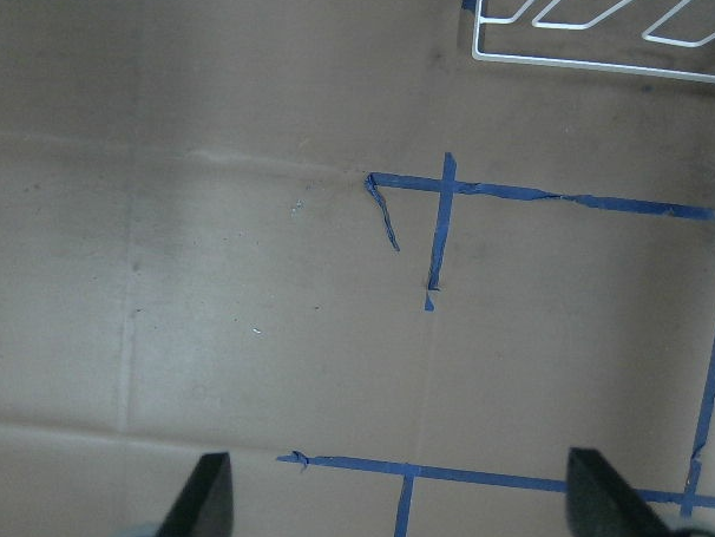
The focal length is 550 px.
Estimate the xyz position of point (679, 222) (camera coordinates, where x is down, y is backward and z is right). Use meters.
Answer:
(-0.037, -0.441, 0.258)

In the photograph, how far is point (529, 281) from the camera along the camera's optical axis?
44.9cm

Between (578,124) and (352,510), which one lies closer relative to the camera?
(578,124)

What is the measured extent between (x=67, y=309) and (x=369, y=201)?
26.7cm

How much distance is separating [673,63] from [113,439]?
0.551 metres

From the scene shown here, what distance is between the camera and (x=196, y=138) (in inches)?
17.21

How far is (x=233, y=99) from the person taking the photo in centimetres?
43.3

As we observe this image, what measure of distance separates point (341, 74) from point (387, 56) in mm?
39

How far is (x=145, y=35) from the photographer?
1.401ft

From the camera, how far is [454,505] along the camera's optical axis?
475 mm

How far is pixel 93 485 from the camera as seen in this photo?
47.7 cm

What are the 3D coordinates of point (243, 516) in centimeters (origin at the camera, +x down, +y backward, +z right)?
(21.6, -47.9, -9.9)

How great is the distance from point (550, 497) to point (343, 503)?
0.582ft

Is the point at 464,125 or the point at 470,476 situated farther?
the point at 470,476

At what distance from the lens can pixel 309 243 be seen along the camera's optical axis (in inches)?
17.61

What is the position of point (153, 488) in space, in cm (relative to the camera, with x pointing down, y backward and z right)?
(19.1, -47.7, -17.7)

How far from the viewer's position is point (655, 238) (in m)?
0.443

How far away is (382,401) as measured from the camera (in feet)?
1.522

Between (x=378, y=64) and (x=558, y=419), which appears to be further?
(x=558, y=419)

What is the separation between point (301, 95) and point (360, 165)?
0.072 metres

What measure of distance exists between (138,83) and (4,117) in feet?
0.373
